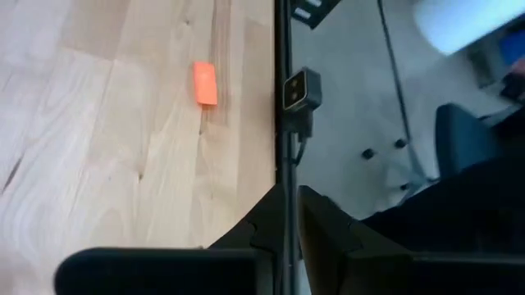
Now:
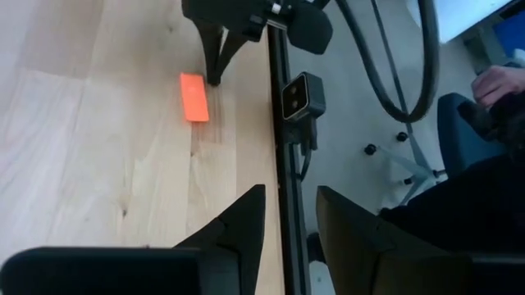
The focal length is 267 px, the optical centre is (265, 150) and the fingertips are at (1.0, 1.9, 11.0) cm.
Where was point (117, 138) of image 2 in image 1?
[137, 112]
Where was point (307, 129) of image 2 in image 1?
[304, 119]
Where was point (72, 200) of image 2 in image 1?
[98, 161]
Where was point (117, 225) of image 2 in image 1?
[134, 187]
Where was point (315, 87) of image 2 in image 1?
[313, 81]
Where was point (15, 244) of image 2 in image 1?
[51, 193]
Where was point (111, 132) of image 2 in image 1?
[132, 107]
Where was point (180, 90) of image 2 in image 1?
[193, 75]
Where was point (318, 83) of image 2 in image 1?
[316, 78]
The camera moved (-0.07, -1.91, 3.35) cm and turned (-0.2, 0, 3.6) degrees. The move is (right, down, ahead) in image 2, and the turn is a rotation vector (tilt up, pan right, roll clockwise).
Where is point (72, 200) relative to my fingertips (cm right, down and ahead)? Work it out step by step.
In image 1: (98, 161)
Lens distortion: small
With the camera's turn undone = (98, 161) rotated by (0.2, 0, -3.6) degrees = (99, 171)
Disparity in y = 171 - 200 = -29 px
Pixels from centre = 171 - 150 = 21 px
Depth = (focal length * move down - pixels from centre * move ahead) / disparity = (267 * (-1.91) - 21 * 3.35) / (-29) = (-509.97 - 70.35) / (-29) = -580.32 / (-29) = 20.0 cm
Right of the camera ≈ -14.6 cm
Down from the camera ≈ 3.8 cm
Offset = (right, down, depth) - fingertips = (-14.6, 3.8, 20.0) - (1.0, 1.9, 11.0) = (-15.6, 1.9, 9.0) cm
Is that point where the fingertips would close? no
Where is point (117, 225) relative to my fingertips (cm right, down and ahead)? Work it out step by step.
In image 1: (134, 187)
Lens distortion: small
With the camera's turn undone = (134, 187) rotated by (0.2, 0, -3.6) degrees = (137, 194)
Disparity in y = 194 - 225 = -31 px
Pixels from centre = 194 - 150 = 44 px
Depth = (focal length * move down - pixels from centre * move ahead) / disparity = (267 * (-1.91) - 44 * 3.35) / (-31) = (-509.97 - 147.4) / (-31) = -657.37 / (-31) = 21.2 cm
Right of the camera ≈ -11.8 cm
Down from the camera ≈ 6.1 cm
Offset = (right, down, depth) - fingertips = (-11.8, 6.1, 21.2) - (1.0, 1.9, 11.0) = (-12.8, 4.2, 10.2) cm
Is that point where the fingertips would close? no
